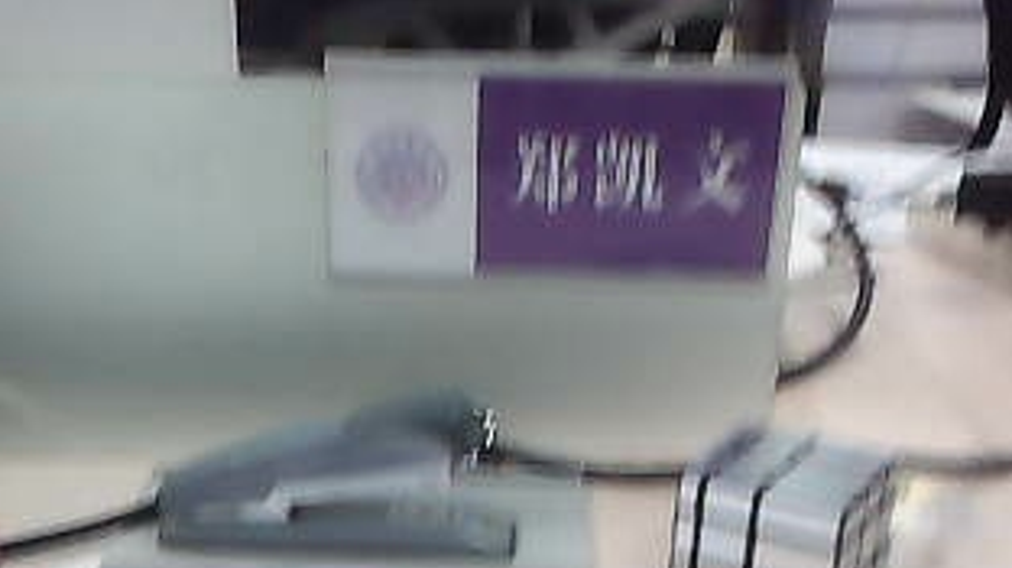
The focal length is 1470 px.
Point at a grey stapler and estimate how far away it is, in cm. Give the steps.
Location: (364, 481)
Edges: (167, 477), (455, 477)
Size in the image = 455 - 167 = 288 px
Actual size ≈ 10.8 cm
Depth = focal length * actual size / size in the image = 1470 * 10.8 / 288 = 55.1 cm
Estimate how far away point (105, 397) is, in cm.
63.5
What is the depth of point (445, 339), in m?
0.613
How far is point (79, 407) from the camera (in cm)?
63.8
